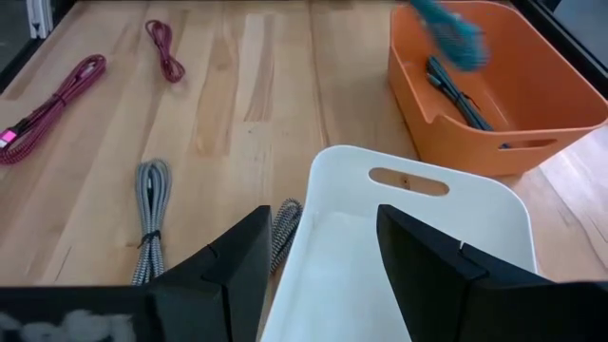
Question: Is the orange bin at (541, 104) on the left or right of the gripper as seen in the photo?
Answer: Right, as far as I can tell.

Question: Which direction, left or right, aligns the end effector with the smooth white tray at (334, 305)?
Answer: Right, no doubt.

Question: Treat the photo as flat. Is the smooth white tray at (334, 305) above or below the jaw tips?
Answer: The smooth white tray at (334, 305) appears below the jaw tips in the photo.

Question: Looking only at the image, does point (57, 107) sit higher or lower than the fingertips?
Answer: In the image, point (57, 107) appears higher than the fingertips.

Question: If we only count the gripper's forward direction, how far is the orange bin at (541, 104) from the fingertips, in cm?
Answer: I'd say 21.7 cm.

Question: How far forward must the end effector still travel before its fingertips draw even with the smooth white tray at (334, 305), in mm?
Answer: Something like 82 mm.

